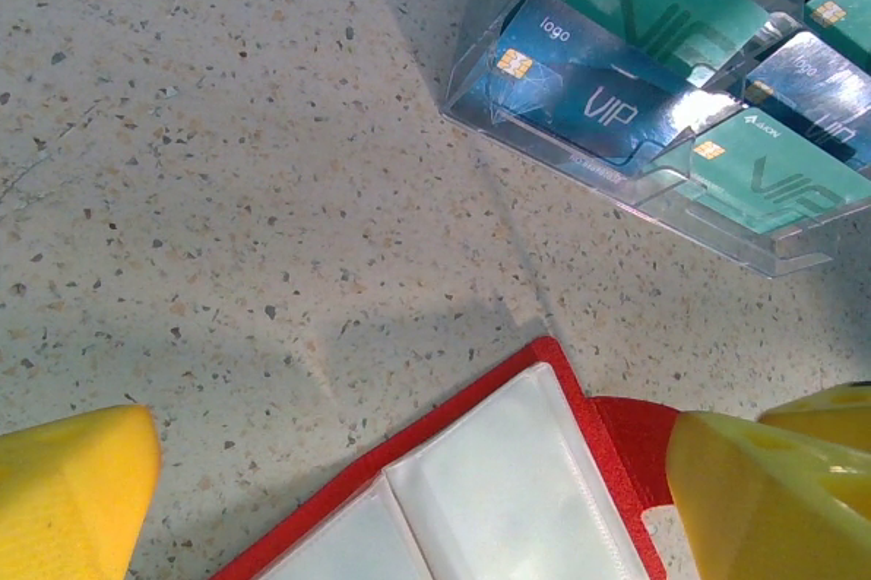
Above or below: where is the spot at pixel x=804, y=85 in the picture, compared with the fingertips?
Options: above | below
above
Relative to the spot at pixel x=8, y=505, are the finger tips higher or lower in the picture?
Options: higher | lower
higher
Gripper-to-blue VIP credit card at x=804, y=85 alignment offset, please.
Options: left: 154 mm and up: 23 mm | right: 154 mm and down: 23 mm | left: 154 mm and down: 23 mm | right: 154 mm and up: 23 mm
right: 154 mm and up: 23 mm
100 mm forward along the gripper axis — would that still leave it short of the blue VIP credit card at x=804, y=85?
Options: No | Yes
Yes
